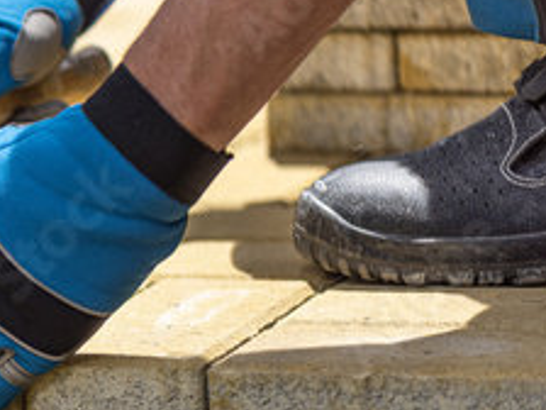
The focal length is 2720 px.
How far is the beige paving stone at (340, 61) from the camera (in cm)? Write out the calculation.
Edges: (285, 84), (395, 84)
Physical size ≈ 23.5 cm
Size in the image = 395 - 285 = 110 px
Distance from the camera = focal length * physical size / size in the image = 2720 * 23.5 / 110 = 581.1 cm
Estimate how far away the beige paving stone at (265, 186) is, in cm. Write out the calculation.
Edges: (187, 240), (328, 167)
Physical size ≈ 32.2 cm
Size in the image = sqrt((328 - 187)^2 + (240 - 167)^2) = 159 px
Distance from the camera = focal length * physical size / size in the image = 2720 * 32.2 / 159 = 550.8 cm
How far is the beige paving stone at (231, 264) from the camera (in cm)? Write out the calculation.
Edges: (154, 271), (335, 281)
Physical size ≈ 32.1 cm
Size in the image = sqrt((335 - 154)^2 + (281 - 271)^2) = 181 px
Distance from the camera = focal length * physical size / size in the image = 2720 * 32.1 / 181 = 482.4 cm
